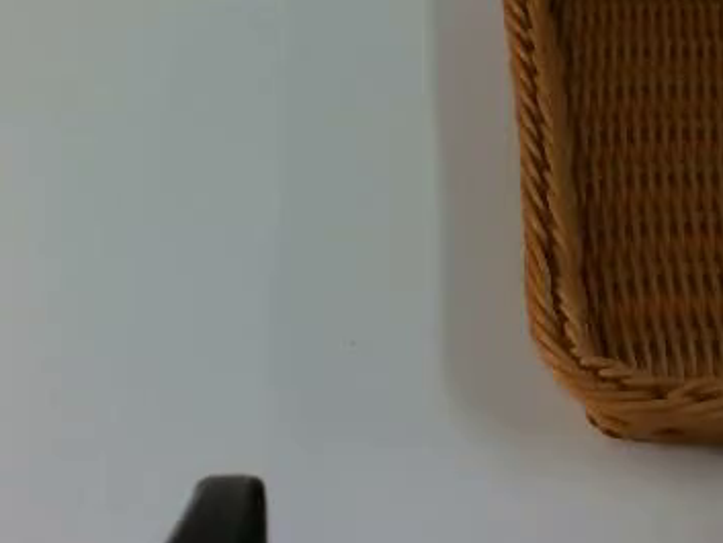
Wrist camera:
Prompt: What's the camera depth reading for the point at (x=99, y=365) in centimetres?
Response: 47.4 centimeters

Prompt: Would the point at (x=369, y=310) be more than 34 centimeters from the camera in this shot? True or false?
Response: true

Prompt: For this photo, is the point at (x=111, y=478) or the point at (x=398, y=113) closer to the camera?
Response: the point at (x=111, y=478)

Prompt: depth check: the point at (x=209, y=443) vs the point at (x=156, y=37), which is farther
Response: the point at (x=156, y=37)

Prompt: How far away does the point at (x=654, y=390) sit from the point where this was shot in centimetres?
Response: 41.7 centimeters

